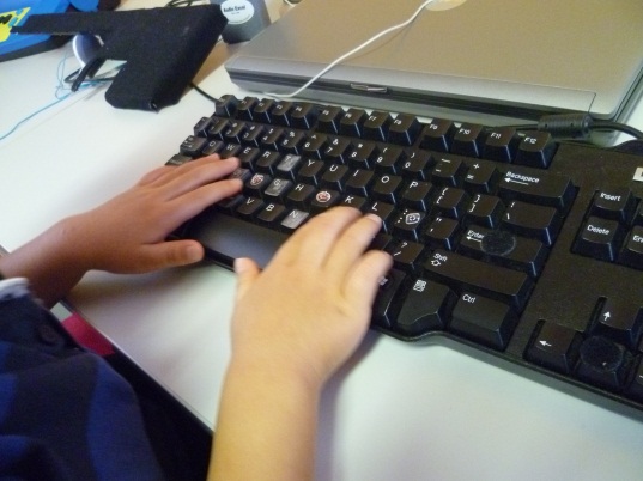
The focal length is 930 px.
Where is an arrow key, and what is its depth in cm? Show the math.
Location: (554, 347)
Opposite edges: (533, 338), (577, 355)
Span in pixels = √((577 - 533)² + (355 - 338)²) = 47 px
Actual span ≈ 1.8 cm
Depth = focal length × actual span / span in pixels = 930 × 1.8 / 47 = 35.6 cm
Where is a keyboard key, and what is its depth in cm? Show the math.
Location: (479, 278)
Opposite edges: (426, 261), (528, 293)
Span in pixels = √((528 - 426)² + (293 - 261)²) = 107 px
Actual span ≈ 4.4 cm
Depth = focal length × actual span / span in pixels = 930 × 4.4 / 107 = 38.2 cm
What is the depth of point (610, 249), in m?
0.368
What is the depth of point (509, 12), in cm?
49.3
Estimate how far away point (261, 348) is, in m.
0.405
